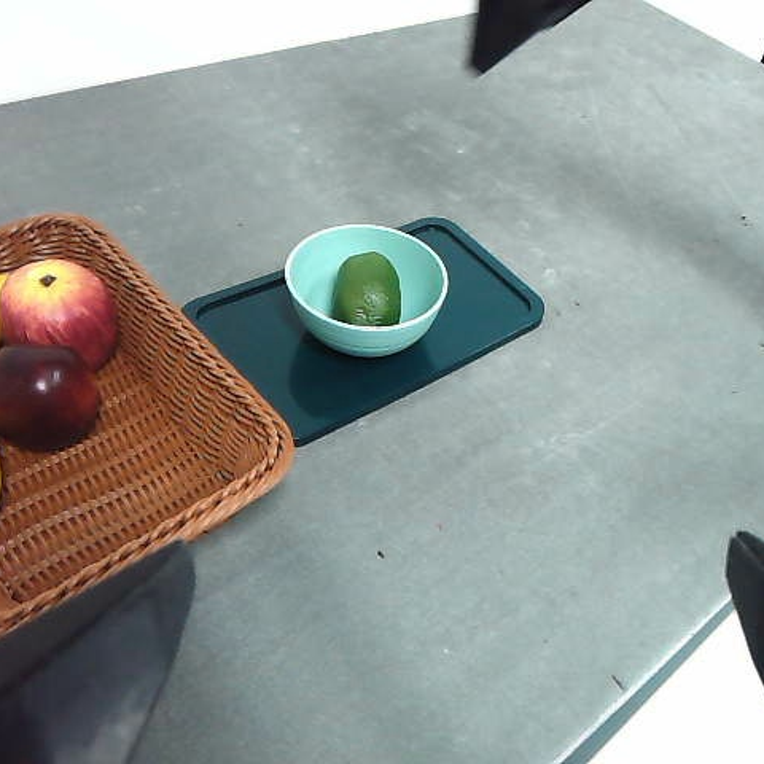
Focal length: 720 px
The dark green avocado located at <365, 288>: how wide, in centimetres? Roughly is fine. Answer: About 5 centimetres.
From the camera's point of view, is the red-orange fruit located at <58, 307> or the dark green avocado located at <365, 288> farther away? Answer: The dark green avocado.
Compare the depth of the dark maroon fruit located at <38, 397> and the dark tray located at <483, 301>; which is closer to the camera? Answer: The dark maroon fruit.
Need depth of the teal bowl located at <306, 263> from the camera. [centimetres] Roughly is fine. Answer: About 55 centimetres.
